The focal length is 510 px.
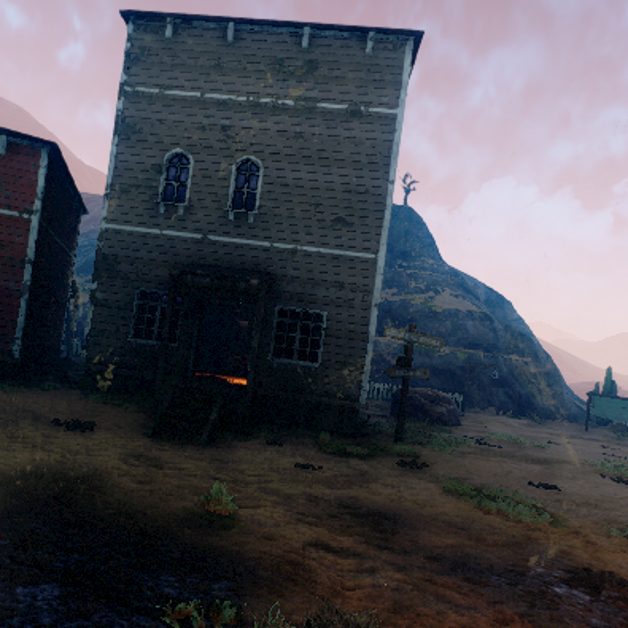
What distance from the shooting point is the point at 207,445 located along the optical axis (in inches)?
402

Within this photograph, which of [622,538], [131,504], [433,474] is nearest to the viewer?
[131,504]

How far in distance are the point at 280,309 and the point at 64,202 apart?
9.37 m

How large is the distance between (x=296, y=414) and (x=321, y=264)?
4165 millimetres

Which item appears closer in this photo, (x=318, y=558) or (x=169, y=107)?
(x=318, y=558)

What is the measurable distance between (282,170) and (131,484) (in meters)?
10.1

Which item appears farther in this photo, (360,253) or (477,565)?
(360,253)

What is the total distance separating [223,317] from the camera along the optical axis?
867 inches

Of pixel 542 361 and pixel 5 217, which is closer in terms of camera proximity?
pixel 5 217

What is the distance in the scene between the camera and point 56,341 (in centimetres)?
1951

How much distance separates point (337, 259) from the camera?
14.1 meters

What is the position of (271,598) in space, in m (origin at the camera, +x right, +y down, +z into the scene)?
(-0.37, 2.42, 4.18)

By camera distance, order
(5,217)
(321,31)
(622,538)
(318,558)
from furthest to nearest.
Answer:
(321,31) → (5,217) → (622,538) → (318,558)

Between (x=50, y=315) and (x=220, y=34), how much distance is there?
10611 millimetres

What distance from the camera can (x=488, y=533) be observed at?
7.28 m

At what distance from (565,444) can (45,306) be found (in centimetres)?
1971

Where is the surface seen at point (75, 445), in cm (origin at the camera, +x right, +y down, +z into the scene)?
(-415, 230, 843)

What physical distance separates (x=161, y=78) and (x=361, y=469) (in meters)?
12.1

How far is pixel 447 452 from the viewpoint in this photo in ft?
43.6

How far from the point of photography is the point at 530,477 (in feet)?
40.2

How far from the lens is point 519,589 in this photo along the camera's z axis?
543cm

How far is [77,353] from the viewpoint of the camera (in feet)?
90.7

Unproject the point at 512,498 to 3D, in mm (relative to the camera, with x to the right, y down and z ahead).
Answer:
(3580, 3360, 9368)
